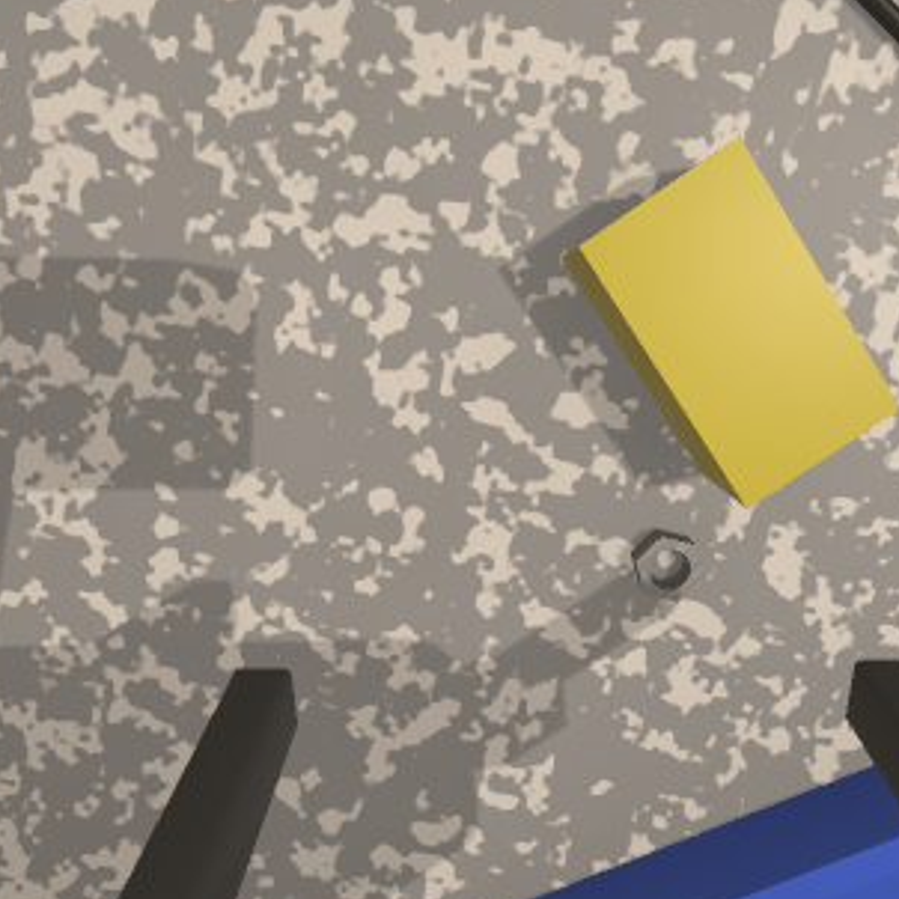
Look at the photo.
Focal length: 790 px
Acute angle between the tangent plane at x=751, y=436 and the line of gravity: 90°
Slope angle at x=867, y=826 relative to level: 90°
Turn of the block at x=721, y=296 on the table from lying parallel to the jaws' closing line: 56°
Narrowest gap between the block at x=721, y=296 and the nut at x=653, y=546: 1.4 centimeters
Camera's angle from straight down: 11°
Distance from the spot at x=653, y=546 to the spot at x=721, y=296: 5.6 centimeters
